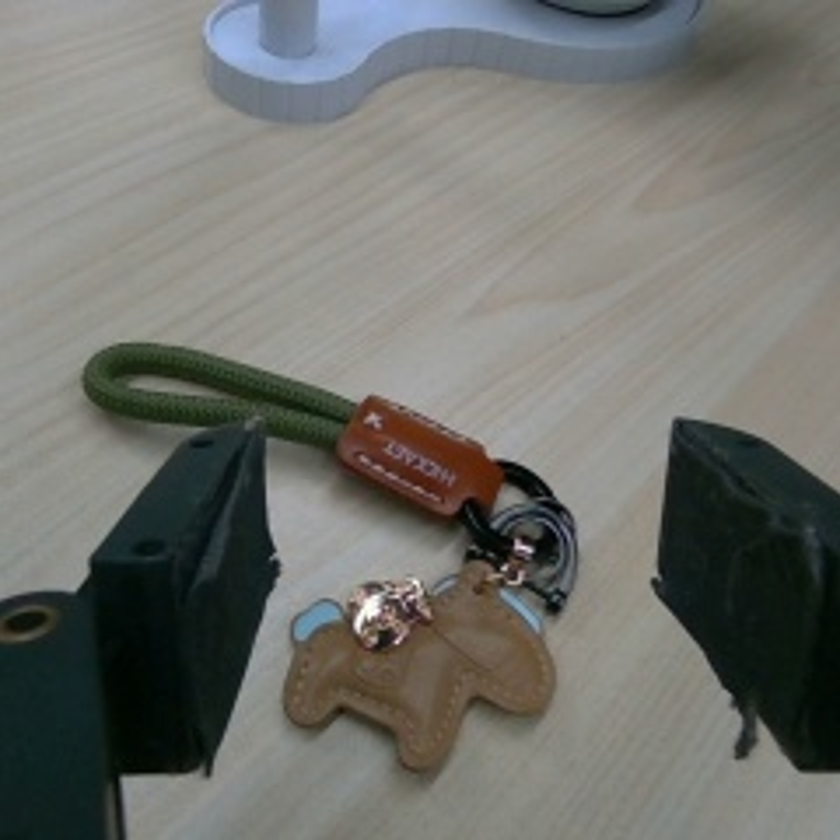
Question: Give me a length estimate for the red tag.
Answer: It's about 3.9 centimetres long.

Question: Would you mind estimating how wide the red tag is?
Answer: I'd say 1.9 centimetres.

Question: Now find how far the tan leather charm at (470, 656) is from the keychain at (414, 649).
Answer: It's about 1.2 centimetres.

